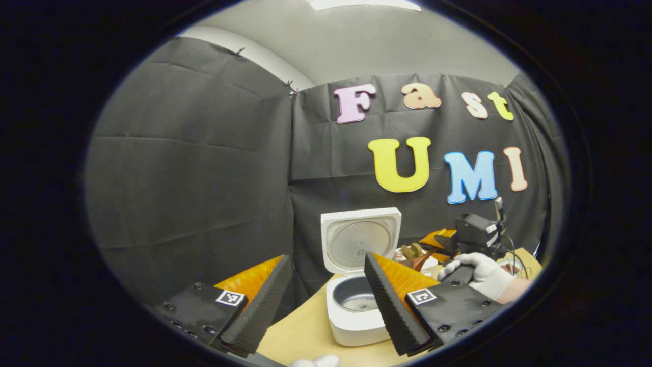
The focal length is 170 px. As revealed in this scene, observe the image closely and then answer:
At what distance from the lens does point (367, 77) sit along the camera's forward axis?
956 millimetres

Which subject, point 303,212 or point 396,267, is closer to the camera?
point 396,267

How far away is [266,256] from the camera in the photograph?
2.619 feet

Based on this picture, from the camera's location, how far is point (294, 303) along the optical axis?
0.919 meters

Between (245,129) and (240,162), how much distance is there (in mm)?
218

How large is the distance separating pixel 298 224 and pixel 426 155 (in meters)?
0.935

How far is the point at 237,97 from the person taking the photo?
67.6 centimetres

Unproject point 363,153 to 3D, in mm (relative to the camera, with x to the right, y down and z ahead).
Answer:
(221, -217, 932)

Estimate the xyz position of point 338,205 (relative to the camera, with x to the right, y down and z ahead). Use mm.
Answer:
(73, 136, 972)

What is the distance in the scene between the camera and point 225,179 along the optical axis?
64.2 centimetres

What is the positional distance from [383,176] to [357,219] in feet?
1.595

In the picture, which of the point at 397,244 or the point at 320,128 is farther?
the point at 320,128

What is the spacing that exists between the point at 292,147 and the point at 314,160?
21.8 cm

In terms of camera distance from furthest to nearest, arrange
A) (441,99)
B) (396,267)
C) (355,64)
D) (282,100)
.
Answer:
(355,64), (282,100), (441,99), (396,267)

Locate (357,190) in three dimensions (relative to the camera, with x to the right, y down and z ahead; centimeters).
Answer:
(18.3, 3.0, 93.2)

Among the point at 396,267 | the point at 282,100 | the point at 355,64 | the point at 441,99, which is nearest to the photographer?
the point at 396,267

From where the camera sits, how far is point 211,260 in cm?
49.6

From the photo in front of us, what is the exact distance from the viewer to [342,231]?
48.9 cm

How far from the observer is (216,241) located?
0.551 meters

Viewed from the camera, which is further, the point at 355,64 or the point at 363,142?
the point at 355,64

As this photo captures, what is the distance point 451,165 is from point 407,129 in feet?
1.164

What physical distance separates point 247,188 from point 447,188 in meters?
1.084

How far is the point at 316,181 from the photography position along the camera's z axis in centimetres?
102.8
